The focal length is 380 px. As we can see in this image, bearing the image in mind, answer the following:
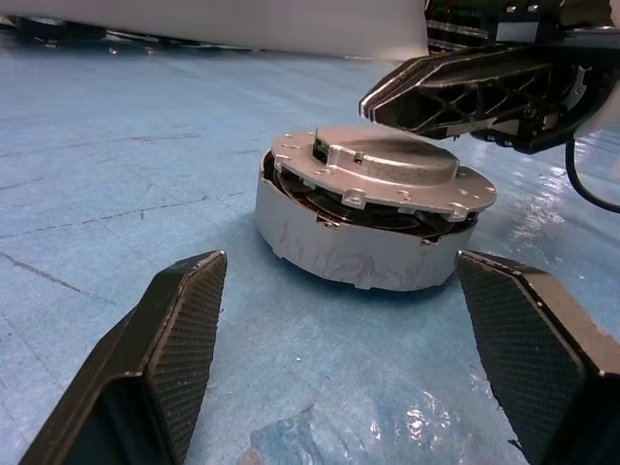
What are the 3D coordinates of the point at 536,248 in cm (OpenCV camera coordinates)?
(12.5, 0.5, 20.9)

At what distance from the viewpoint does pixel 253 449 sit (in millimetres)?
91

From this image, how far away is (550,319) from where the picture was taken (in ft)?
0.219

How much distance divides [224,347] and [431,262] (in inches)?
3.06

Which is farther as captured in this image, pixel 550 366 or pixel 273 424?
pixel 273 424

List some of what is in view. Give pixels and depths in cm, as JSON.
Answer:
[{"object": "lid", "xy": [387, 168], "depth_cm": 13.3}, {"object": "round silver-grey casing", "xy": [349, 250], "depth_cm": 13.3}]

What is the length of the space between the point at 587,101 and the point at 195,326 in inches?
6.64

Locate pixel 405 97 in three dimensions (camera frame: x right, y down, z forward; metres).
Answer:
(0.033, -0.049, 0.132)

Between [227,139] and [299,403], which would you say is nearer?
[299,403]

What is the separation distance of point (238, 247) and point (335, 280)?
0.153 ft

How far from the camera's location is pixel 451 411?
0.111 meters

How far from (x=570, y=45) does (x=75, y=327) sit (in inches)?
7.56

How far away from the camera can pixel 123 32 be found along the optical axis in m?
0.502

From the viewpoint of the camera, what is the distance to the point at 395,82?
13.5cm

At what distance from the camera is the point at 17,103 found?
0.863 feet

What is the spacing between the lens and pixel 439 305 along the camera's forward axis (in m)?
0.152

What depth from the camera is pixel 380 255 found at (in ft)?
0.438

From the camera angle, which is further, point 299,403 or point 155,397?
point 299,403
